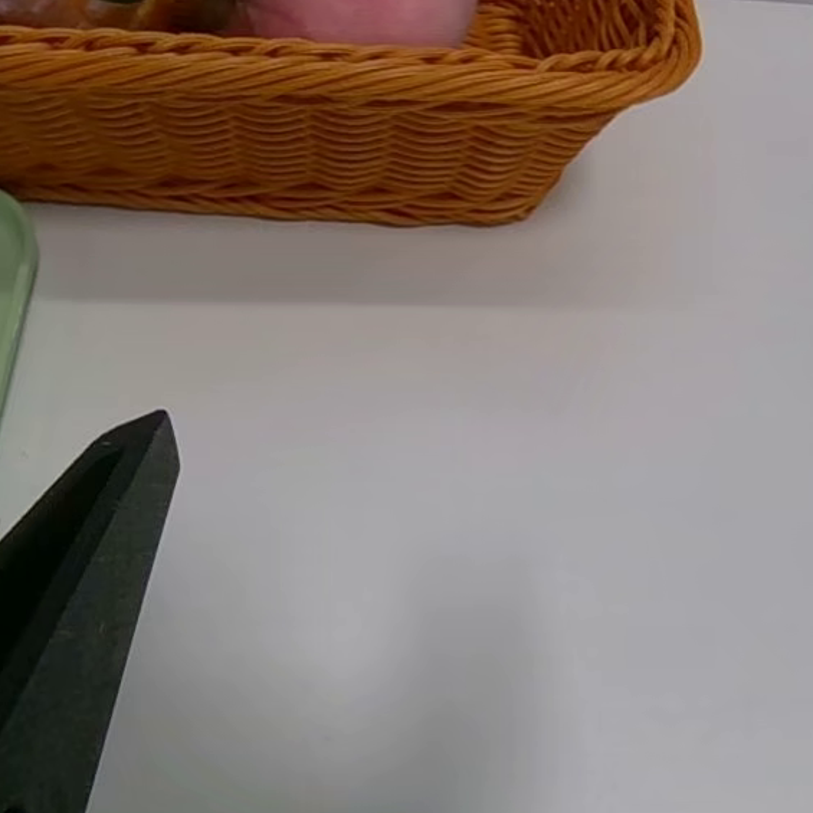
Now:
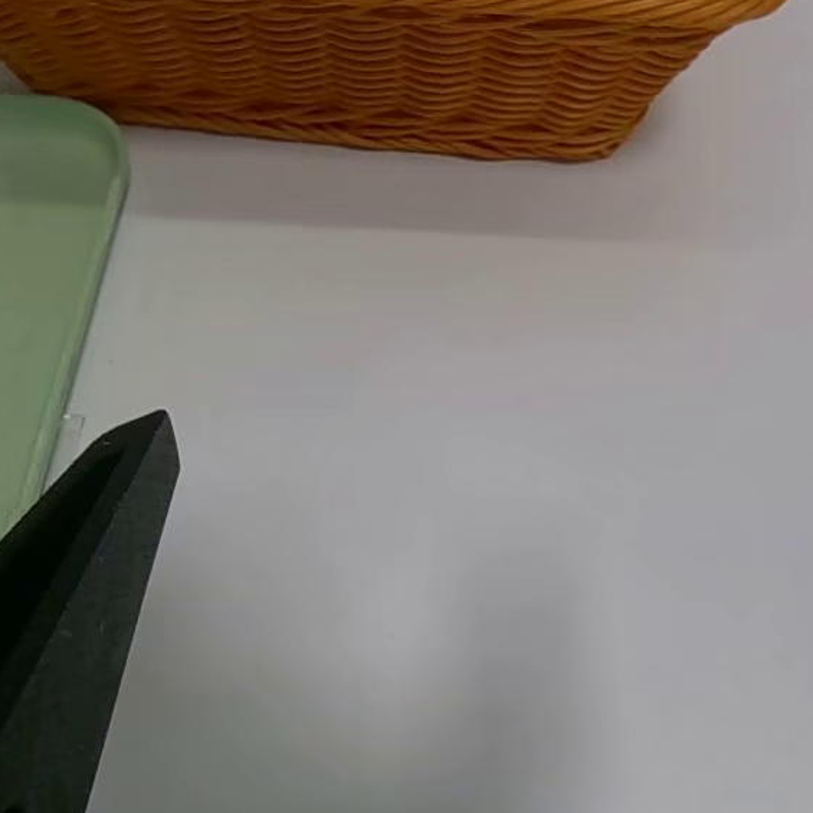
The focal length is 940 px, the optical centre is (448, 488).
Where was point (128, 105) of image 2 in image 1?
[34, 184]
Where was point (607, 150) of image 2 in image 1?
[524, 213]
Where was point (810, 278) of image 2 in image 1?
[727, 337]
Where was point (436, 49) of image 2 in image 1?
[345, 129]
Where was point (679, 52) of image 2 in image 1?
[589, 127]
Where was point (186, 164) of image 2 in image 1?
[96, 242]
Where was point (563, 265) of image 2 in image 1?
[483, 334]
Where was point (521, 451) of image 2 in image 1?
[446, 533]
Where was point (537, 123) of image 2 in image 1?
[451, 191]
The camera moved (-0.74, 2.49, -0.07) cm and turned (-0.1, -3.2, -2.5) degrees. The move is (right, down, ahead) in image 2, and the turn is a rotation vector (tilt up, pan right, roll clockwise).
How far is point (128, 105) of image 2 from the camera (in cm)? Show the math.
In image 1: (34, 184)
Lens distortion: small
Without the rotation = (34, 184) rotated by (0.1, 3.2, 2.5) degrees = (108, 173)
Disparity in y = 173 − 105 = 68 px
Pixels from centre = 173 − 488 = -315 px
Depth = (focal length × move down − pixels from centre × move ahead) ÷ disparity = (940 × 2.49 − (-315) × (-0.07)) ÷ 68 = (2340.6 − 22.05) ÷ 68 = 2318.55 ÷ 68 = 34.1 cm
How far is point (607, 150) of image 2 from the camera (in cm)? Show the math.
In image 1: (524, 213)
Lens distortion: small
Without the rotation = (524, 213) rotated by (0.1, 3.2, 2.5) degrees = (589, 214)
Disparity in y = 214 − 150 = 64 px
Pixels from centre = 214 − 488 = -274 px
Depth = (focal length × move down − pixels from centre × move ahead) ÷ disparity = (940 × 2.49 − (-274) × (-0.07)) ÷ 64 = (2340.6 − 19.18) ÷ 64 = 2321.42 ÷ 64 = 36.3 cm
